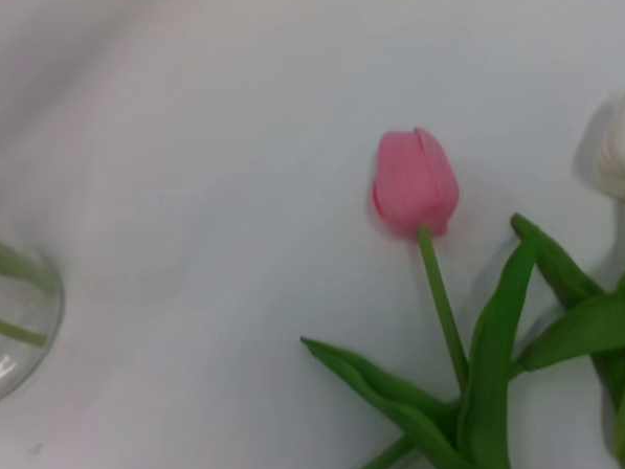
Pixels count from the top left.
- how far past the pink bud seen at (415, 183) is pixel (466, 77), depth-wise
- Roughly 2.2 inches.
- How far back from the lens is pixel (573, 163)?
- Roughly 15.6 inches.
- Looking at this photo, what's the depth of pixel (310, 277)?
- Roughly 15.3 inches.
